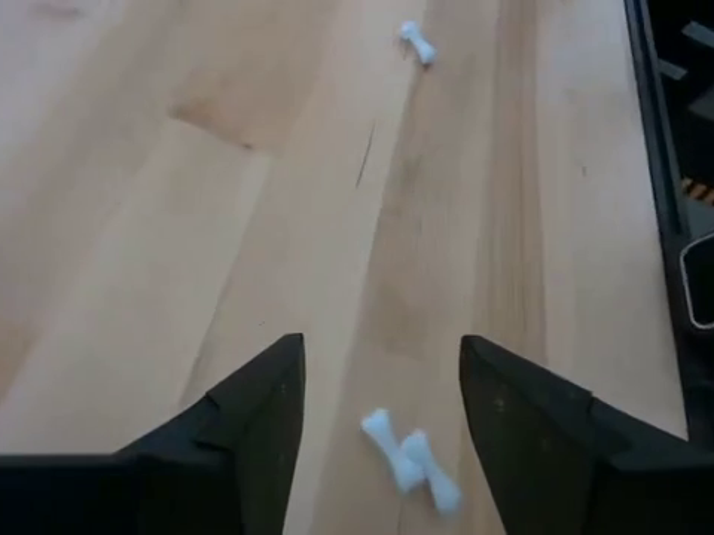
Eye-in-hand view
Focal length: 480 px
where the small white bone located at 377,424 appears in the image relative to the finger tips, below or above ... below
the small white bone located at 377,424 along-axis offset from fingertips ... 32 mm
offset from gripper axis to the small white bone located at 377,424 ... right: 2 mm / down: 43 mm
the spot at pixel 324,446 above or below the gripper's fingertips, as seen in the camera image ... below
